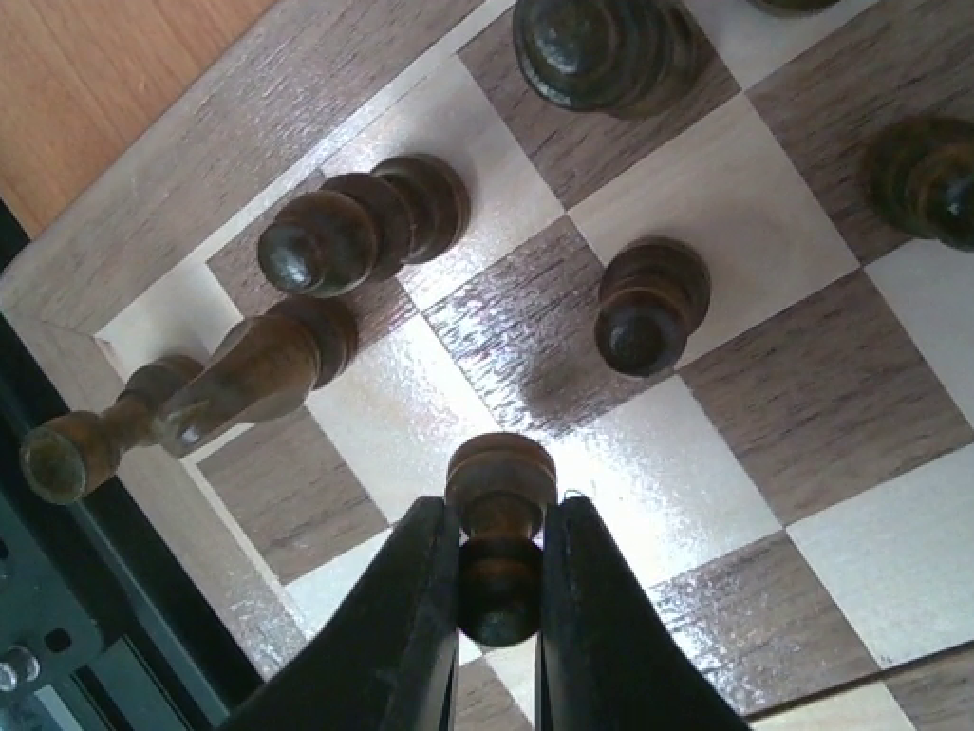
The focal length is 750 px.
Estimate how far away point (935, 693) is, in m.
0.12
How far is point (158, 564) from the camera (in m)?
0.21
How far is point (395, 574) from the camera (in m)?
0.07
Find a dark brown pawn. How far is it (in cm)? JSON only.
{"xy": [342, 236], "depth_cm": 8.4}
